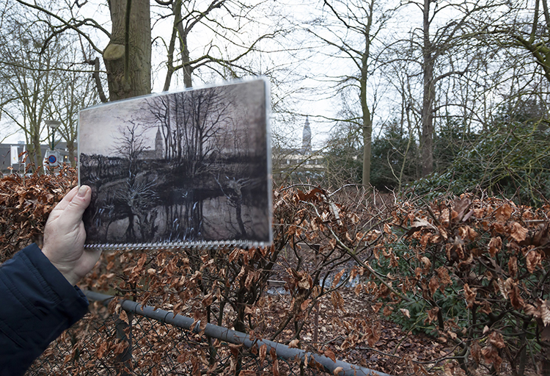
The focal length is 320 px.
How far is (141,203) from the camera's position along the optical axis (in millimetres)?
1034

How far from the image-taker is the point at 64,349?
3.04 metres

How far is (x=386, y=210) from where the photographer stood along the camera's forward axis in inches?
71.1

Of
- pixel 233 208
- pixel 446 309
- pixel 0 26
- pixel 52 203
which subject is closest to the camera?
pixel 233 208

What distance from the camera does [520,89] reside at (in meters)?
4.78

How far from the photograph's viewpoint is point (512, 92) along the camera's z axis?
516 centimetres

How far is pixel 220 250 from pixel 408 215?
1.04 meters

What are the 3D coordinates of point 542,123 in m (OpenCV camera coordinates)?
(4.50, -1.08, 5.31)

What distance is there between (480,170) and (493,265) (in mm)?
5994

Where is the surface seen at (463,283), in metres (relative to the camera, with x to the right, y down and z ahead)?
(0.75, 0.38, 1.25)

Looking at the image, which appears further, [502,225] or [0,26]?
[0,26]

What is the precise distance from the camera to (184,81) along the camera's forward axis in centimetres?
519

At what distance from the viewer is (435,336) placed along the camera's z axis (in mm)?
4258

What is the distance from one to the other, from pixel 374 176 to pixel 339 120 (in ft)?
20.5

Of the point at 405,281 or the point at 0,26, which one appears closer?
the point at 405,281

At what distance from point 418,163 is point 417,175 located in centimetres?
75

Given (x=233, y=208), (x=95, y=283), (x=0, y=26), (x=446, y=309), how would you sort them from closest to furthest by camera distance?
(x=233, y=208) → (x=95, y=283) → (x=446, y=309) → (x=0, y=26)

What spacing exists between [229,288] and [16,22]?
632 centimetres

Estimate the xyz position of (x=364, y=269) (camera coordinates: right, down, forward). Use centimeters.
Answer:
(42, 38, 147)

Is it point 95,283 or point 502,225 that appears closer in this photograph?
point 502,225

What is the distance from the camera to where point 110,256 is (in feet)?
5.90

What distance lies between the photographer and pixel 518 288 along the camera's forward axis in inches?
44.7

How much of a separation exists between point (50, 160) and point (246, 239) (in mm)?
11186
